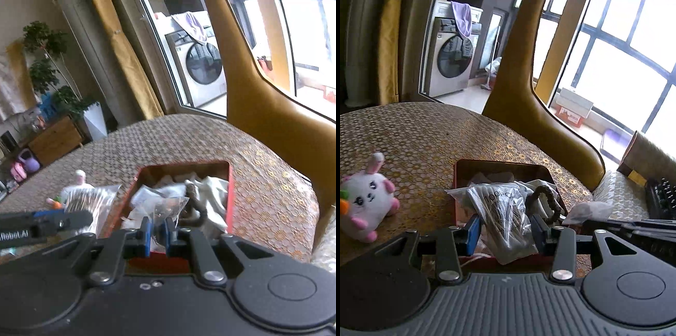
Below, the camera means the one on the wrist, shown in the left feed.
distance camera to the point at column 172, row 192 (metres) ... 0.30
distance from camera to the point at column 181, row 86 (metres) ... 1.72
which nearer the point at column 244, row 129 or the point at column 210, row 29 ... point at column 244, row 129
